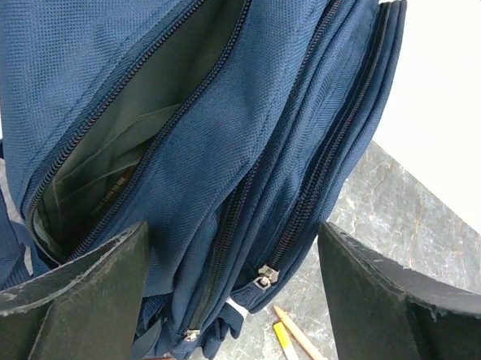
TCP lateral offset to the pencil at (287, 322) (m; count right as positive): 0.067
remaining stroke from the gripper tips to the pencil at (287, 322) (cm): 7.7
